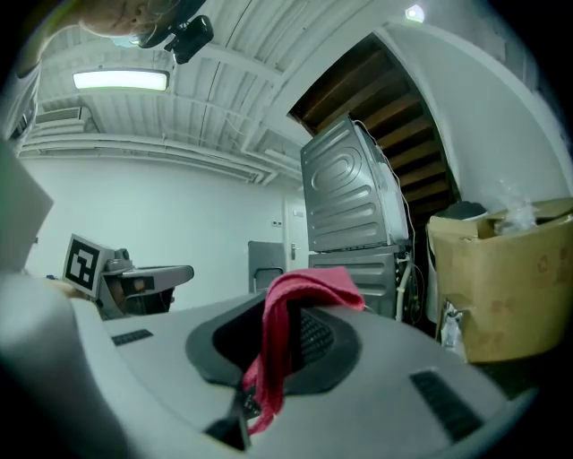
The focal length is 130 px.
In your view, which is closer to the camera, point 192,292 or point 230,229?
point 192,292

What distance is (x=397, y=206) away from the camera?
0.49m

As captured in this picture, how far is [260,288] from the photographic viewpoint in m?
1.90

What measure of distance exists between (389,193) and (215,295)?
7.197 ft

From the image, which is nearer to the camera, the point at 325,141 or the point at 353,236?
the point at 353,236

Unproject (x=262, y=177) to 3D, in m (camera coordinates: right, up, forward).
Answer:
(-0.307, 0.928, 2.340)

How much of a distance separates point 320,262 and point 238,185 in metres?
2.08

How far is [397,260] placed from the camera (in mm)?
447

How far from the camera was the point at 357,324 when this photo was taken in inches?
2.11

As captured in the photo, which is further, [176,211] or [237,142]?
[237,142]

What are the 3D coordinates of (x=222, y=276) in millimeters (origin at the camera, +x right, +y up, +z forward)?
(-845, -713, 1847)

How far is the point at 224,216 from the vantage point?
2.06 m

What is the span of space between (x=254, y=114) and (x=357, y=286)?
2087 millimetres

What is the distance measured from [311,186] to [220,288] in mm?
1826

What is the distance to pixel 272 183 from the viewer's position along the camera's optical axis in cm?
275.2

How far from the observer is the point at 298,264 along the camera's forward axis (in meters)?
2.62

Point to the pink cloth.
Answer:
(303, 286)

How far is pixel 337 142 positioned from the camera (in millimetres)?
717
